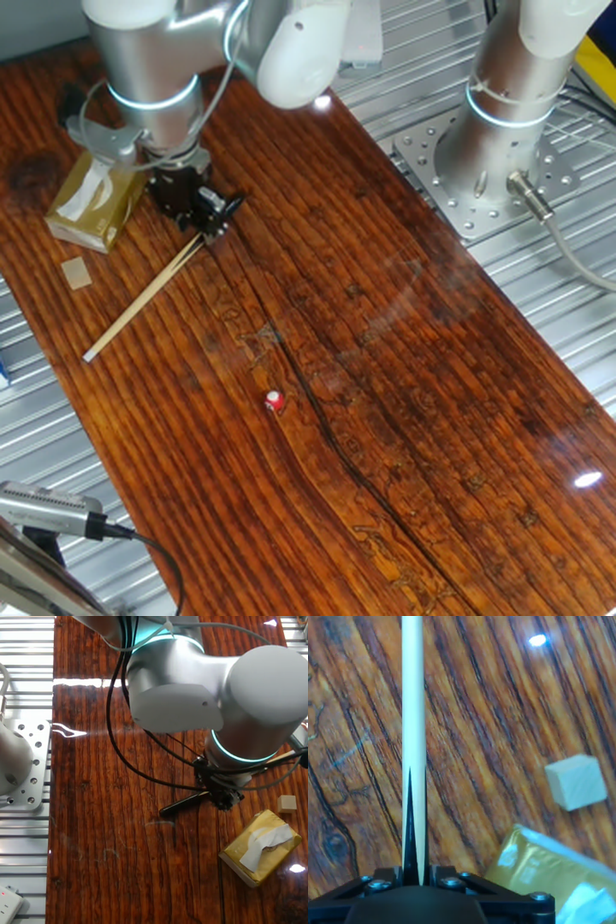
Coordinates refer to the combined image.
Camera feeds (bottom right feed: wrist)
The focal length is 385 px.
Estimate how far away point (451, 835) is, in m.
0.318
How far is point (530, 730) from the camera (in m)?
0.305
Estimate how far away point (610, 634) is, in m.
0.295
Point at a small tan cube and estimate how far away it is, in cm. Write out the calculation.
Pixel: (577, 782)
Endpoints: (550, 790), (602, 774)
Size in pixels = √((602 - 550)² + (790 - 774)²) = 54 px
Physical size ≈ 4.0 cm
Depth = focal length · physical size / size in pixels = 385 · 4.0 / 54 = 28.5 cm
